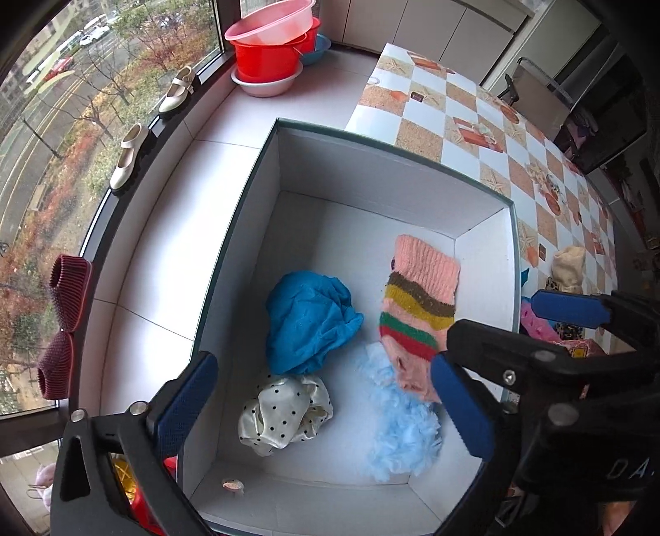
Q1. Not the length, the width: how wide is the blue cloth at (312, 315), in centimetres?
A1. 6.6 cm

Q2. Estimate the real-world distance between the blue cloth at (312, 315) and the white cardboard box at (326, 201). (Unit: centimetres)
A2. 12.6 cm

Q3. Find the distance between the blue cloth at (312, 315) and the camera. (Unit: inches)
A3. 6.7 in

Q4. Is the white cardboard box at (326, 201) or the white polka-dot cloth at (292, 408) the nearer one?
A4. The white polka-dot cloth

